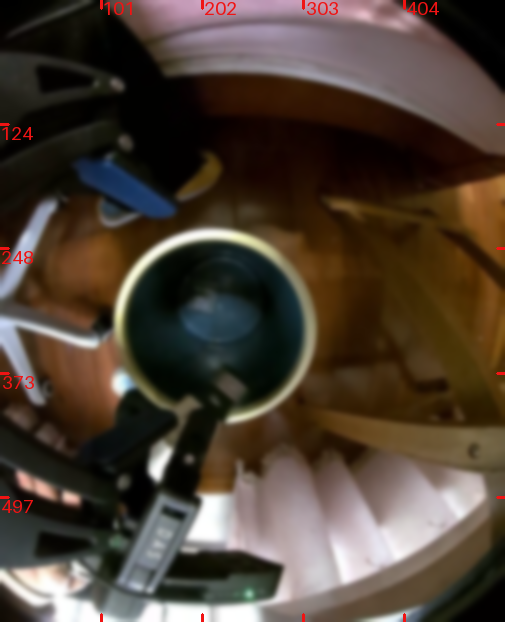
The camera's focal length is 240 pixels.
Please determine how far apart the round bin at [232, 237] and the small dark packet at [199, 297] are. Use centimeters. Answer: Approx. 26.9 cm
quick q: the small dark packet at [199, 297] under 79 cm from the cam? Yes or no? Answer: Yes
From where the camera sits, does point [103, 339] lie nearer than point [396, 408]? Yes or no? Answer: Yes
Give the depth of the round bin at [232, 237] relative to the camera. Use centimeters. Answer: Approx. 24.3 cm
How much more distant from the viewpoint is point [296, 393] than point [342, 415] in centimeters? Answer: Approx. 26.8 cm
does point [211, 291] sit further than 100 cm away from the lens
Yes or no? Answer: No
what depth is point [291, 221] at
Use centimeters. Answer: Approx. 47.6 cm
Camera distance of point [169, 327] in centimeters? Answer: Approx. 43.1 cm
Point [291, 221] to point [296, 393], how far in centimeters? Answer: Approx. 40.7 cm
